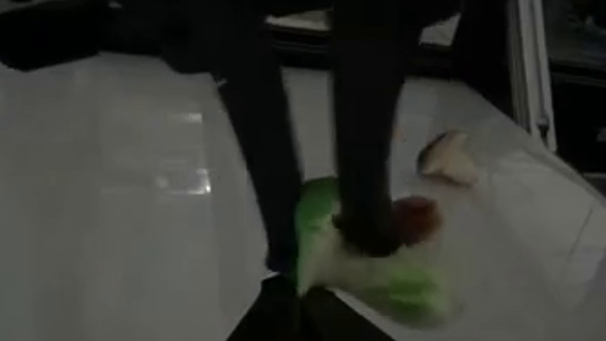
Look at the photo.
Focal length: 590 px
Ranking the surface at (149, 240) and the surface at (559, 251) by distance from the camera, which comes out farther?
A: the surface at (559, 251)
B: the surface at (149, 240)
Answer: A
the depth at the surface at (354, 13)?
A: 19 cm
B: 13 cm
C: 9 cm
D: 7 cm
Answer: B
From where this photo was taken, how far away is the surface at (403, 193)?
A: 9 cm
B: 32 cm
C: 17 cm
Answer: B
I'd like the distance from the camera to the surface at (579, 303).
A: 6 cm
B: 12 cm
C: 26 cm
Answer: C
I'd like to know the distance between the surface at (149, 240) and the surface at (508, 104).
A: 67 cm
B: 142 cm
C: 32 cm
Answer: C
